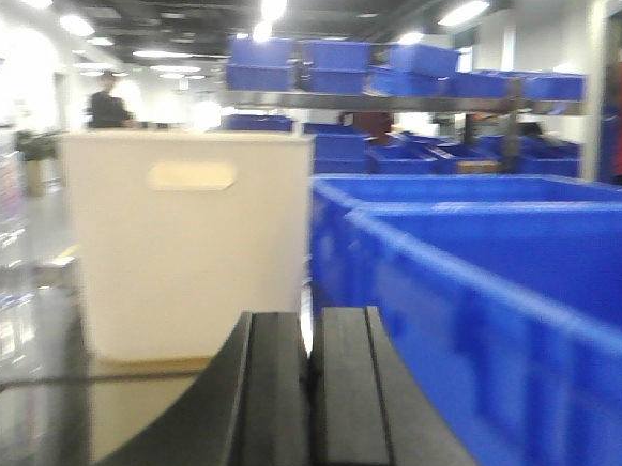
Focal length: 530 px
Operator: distance from the surface at (x=278, y=210) to the surface at (x=193, y=241)? Tell me briefly.
Robot: Close to 8.6 cm.
Operator: Guess how far the surface at (x=278, y=210) is from the lens. Tell me briefly.
Robot: 51.1 cm.
Operator: the surface at (x=605, y=127) further from lens than the surface at (x=125, y=261)
Robot: Yes
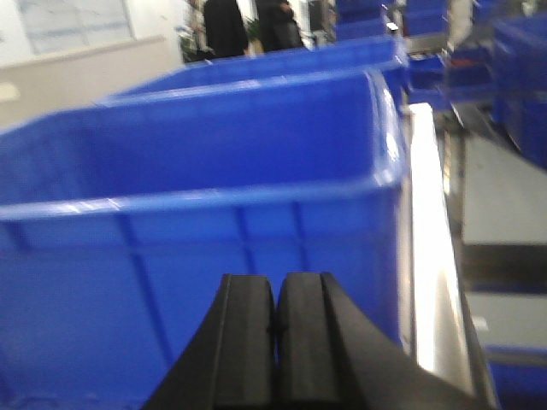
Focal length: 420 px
Operator: distance from the surface at (x=353, y=80) to the surface at (x=179, y=165)? Tell me briefly.
Robot: Close to 24.2 cm.
Operator: Guess how far the surface at (x=220, y=181) is from the lens. Tell me briefly.
Robot: 54.4 cm.
Operator: the surface at (x=353, y=80) further from lens than the surface at (x=236, y=384)
Robot: Yes
